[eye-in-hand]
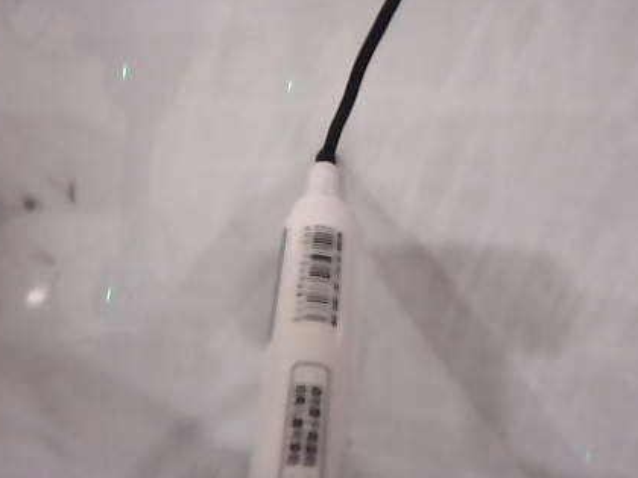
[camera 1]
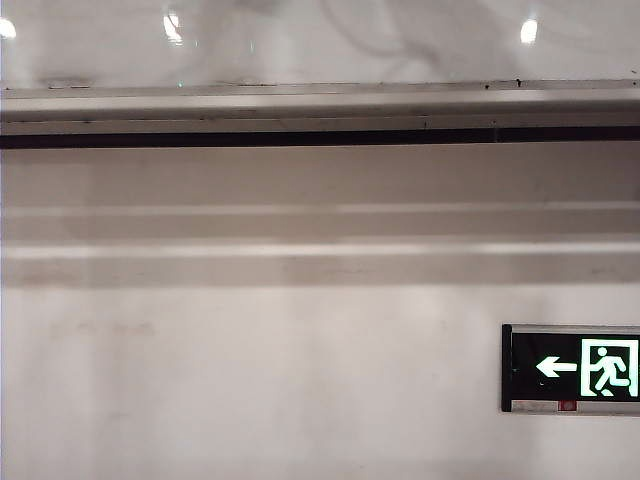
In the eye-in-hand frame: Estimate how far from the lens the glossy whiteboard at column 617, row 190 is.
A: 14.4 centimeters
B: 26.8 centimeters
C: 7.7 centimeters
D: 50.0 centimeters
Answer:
A
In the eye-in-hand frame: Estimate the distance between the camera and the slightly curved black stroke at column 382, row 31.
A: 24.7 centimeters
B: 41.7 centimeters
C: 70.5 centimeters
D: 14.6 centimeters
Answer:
D
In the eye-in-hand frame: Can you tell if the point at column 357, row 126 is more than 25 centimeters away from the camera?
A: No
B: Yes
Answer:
A
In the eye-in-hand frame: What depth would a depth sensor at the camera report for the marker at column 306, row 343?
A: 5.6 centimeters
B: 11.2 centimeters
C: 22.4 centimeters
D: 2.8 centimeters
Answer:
B
